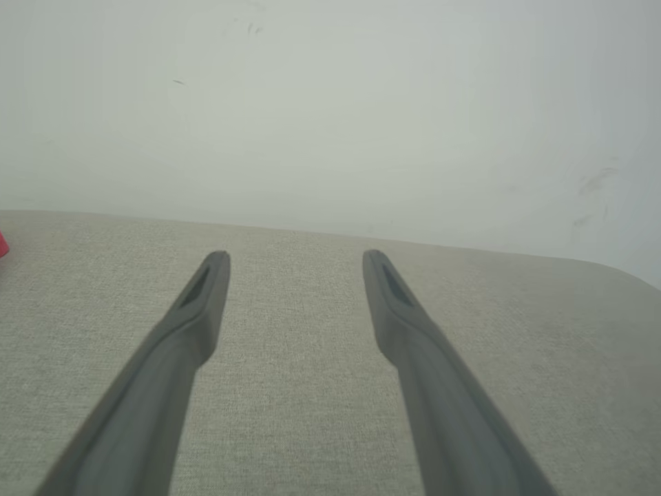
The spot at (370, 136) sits 60.0 cm from the camera.
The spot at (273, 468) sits 19.7 cm from the camera.
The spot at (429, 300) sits 37.7 cm from the camera.
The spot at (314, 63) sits 52.6 cm from the camera.
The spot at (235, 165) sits 58.0 cm from the camera.
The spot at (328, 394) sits 24.7 cm from the camera.
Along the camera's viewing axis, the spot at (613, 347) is 37.3 cm out.
